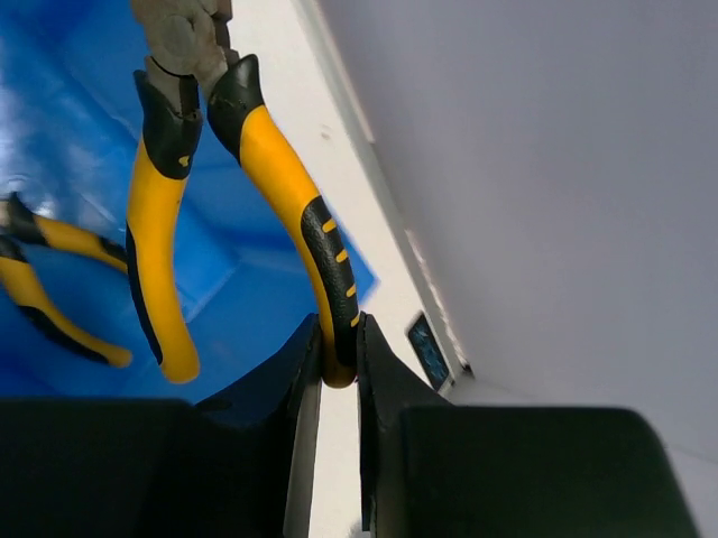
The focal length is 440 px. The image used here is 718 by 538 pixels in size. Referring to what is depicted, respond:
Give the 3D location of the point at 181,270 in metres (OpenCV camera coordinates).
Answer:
(-0.109, -0.003, 0.268)

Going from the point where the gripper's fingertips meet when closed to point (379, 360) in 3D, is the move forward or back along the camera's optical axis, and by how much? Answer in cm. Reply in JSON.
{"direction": "back", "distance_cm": 4.8}

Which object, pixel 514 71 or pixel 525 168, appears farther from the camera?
pixel 525 168

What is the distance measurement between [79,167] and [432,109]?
237 mm

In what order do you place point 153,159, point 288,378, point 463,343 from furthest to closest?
1. point 463,343
2. point 153,159
3. point 288,378

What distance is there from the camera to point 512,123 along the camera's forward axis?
0.300 metres

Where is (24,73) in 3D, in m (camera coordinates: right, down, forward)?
(-0.156, -0.094, 0.202)

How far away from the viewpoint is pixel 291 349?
0.110 meters

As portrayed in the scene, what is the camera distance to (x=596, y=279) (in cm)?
34.7

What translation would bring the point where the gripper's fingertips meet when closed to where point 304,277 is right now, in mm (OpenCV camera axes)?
(-25, -16, 100)

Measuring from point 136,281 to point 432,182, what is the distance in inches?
11.49

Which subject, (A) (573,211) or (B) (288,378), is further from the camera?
(A) (573,211)

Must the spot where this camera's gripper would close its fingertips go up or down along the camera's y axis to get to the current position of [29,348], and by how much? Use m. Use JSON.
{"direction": "down", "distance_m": 0.020}

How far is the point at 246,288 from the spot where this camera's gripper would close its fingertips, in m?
0.140

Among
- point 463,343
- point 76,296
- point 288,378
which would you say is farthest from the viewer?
point 463,343

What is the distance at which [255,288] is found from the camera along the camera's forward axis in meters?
0.269

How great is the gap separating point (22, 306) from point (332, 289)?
172mm

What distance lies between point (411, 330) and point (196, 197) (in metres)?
0.272

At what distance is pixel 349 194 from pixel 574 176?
0.558 feet

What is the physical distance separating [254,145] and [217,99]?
0.047 feet

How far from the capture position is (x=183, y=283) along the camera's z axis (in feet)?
0.885

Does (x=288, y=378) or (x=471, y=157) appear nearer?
(x=288, y=378)

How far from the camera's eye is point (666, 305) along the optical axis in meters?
0.323

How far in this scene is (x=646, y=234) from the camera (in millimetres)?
296

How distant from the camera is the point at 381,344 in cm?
11.4

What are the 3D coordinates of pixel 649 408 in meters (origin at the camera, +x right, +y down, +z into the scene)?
(0.274, 0.126, 0.411)

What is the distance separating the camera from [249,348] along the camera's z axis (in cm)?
23.7
